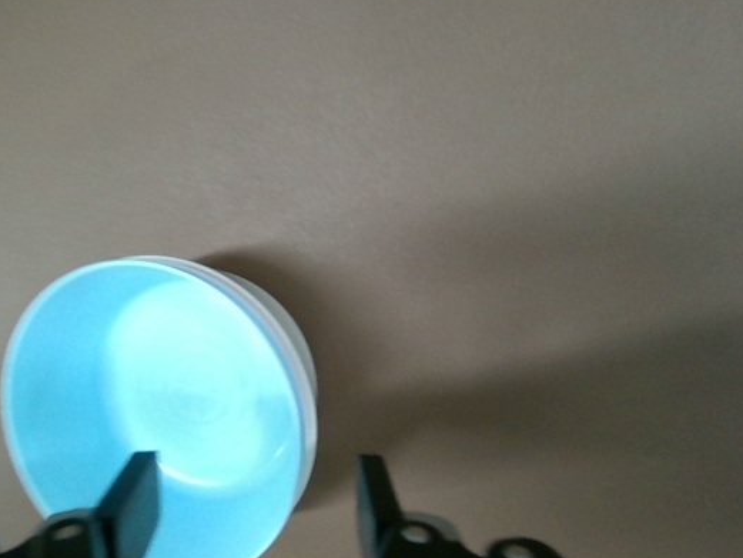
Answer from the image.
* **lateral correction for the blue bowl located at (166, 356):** left
